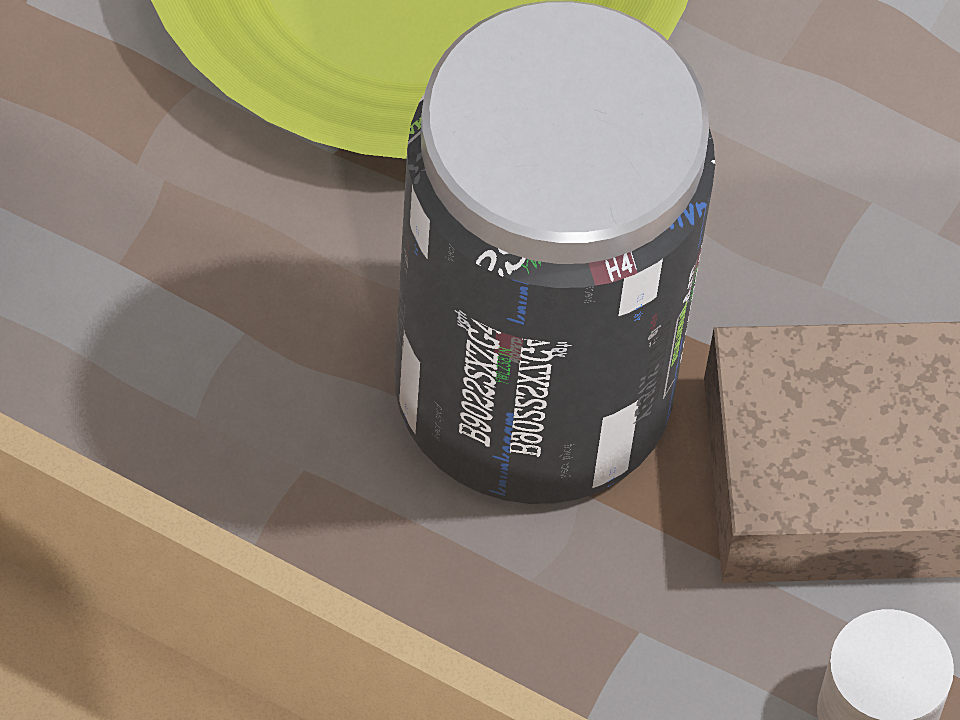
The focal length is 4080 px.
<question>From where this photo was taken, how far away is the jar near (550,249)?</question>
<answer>1091 millimetres</answer>
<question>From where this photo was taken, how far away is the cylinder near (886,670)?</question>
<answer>1161 millimetres</answer>
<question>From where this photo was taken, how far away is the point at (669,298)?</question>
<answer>1135 millimetres</answer>
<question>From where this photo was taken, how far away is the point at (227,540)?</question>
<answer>1125 millimetres</answer>
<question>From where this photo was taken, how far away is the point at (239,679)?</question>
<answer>1180 millimetres</answer>
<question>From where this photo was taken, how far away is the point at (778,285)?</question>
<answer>1261 millimetres</answer>
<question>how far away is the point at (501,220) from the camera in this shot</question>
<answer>1088 millimetres</answer>
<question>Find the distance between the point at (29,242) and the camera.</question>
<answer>1256 millimetres</answer>
